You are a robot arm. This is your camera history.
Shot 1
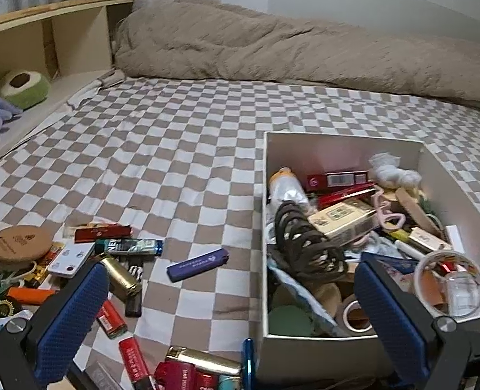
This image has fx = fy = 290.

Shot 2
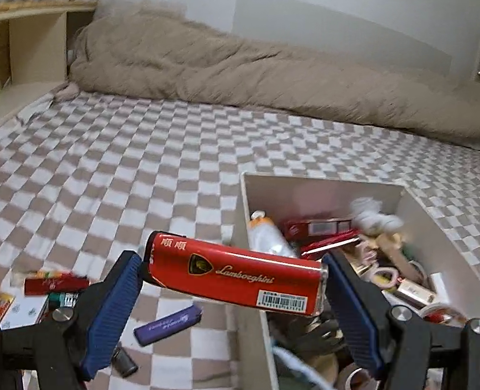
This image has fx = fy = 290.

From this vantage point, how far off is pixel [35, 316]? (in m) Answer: Roughly 0.228m.
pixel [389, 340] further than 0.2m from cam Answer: No.
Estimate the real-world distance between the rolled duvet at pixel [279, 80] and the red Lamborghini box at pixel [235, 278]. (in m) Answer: Roughly 0.931m.
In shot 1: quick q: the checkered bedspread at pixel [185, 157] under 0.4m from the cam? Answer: No.
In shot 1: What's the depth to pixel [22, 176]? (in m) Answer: Roughly 0.445m.
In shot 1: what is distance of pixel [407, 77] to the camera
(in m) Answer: Roughly 0.845m.
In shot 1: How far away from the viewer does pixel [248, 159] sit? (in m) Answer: Roughly 0.555m.
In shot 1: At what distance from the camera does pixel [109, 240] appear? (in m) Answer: Roughly 0.349m.
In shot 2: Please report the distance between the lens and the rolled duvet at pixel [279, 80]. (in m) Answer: Roughly 0.930m.
